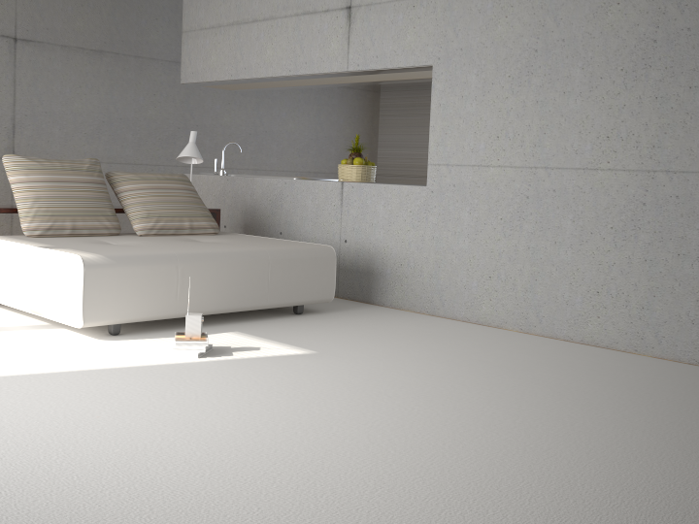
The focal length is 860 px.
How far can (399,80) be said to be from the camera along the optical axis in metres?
7.77

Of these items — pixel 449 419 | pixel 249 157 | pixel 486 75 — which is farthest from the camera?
pixel 249 157

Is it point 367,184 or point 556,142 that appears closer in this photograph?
point 556,142

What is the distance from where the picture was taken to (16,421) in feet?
11.7

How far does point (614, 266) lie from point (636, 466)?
2.53 m

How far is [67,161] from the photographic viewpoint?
6.63 metres

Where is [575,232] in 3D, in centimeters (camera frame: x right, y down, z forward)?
(154, -20, 587)

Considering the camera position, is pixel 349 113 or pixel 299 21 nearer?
pixel 299 21

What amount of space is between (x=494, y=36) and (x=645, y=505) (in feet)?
13.6

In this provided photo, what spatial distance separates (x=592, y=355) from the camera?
5471mm

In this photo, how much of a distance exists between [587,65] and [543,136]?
570 millimetres

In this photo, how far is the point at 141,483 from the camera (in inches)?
115

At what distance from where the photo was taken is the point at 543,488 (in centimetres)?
306

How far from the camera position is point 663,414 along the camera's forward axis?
4.12m

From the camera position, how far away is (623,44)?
5552mm

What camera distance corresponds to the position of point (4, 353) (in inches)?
188

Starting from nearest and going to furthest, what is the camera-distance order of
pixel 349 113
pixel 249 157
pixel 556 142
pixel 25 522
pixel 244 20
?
1. pixel 25 522
2. pixel 556 142
3. pixel 244 20
4. pixel 249 157
5. pixel 349 113

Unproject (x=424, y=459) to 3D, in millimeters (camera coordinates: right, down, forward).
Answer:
(288, 755, 3317)

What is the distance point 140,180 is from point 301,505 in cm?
472

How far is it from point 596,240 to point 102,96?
5.95 meters

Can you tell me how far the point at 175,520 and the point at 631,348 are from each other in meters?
3.81

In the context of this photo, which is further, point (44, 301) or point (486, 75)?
point (486, 75)

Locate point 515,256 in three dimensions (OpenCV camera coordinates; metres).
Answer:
(1.20, -0.04, 6.21)
